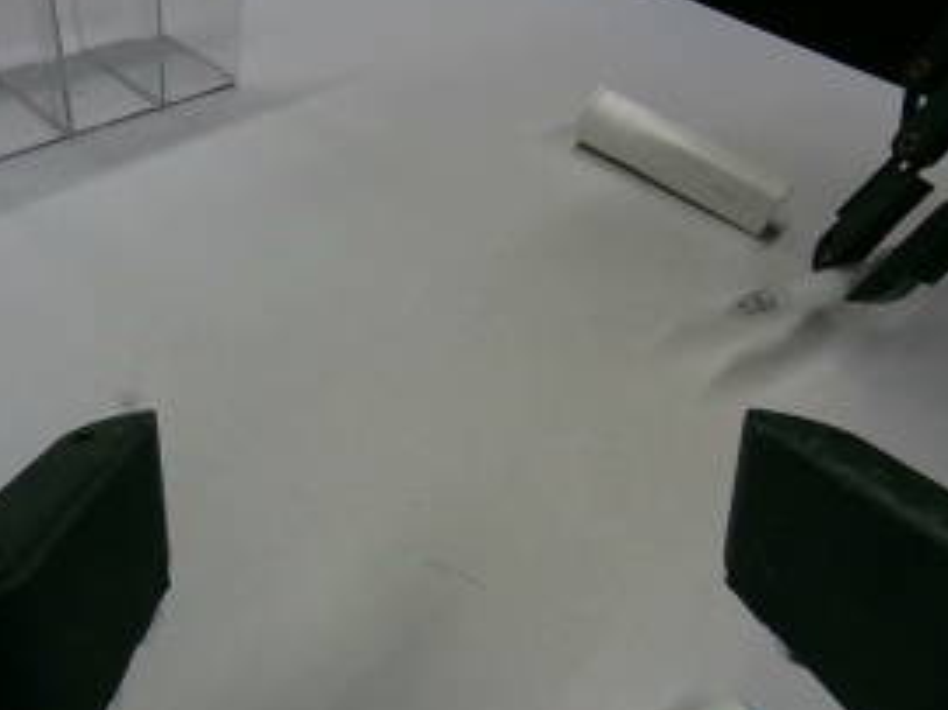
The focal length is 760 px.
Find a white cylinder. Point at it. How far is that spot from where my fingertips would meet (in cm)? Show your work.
Where the fingertips would meet: at (456, 442), depth ≈ 11.2 cm
White cylinder: at (683, 162), depth ≈ 30.9 cm
Ahead = object depth - fingertip depth = 30.9 - 11.2 = 19.7 cm
Right of the fingertips ≈ 11.2 cm
Down from the fingertips ≈ -10.3 cm
Distance = √(ahead² + right² + down²) = √(19.7² + 11.2² + (-10.3)²) = 24.9 cm
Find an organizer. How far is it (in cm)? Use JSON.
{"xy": [15, 61], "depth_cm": 24.7}
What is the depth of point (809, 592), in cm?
8.0
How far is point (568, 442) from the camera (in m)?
0.22
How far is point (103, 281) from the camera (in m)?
0.23
